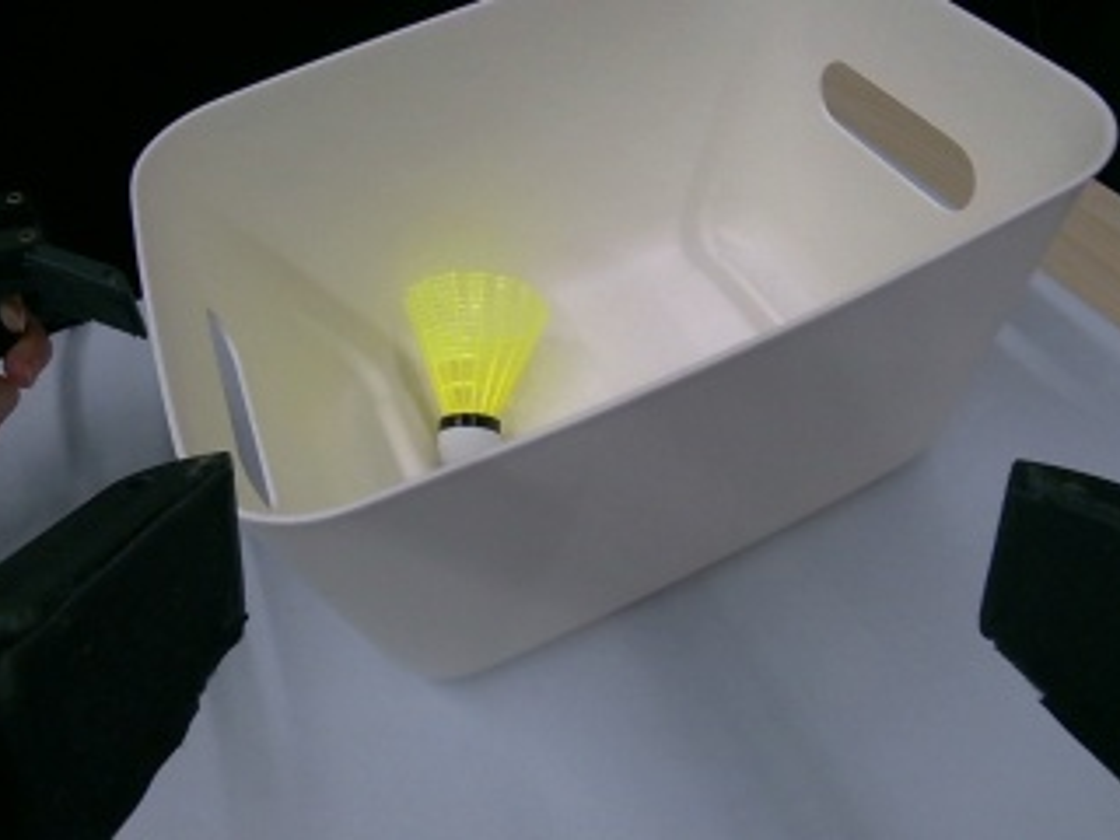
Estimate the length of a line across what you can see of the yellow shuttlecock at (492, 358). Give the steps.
Real size ≈ 5.1 cm
Edge pixels: (428, 373), (537, 348)
Size in pixels = √((537 - 428)² + (373 - 348)²) = 112 px
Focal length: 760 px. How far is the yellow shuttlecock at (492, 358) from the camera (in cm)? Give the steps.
Depth = focal length · real size / size in pixels = 760 · 5.1 / 112 = 34.6 cm
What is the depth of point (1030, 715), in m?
0.253
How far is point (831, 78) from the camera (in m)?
0.469
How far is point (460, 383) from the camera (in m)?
0.328
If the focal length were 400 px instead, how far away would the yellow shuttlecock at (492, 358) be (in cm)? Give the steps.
Depth = focal length · real size / size in pixels = 400 · 5.1 / 112 = 18.2 cm
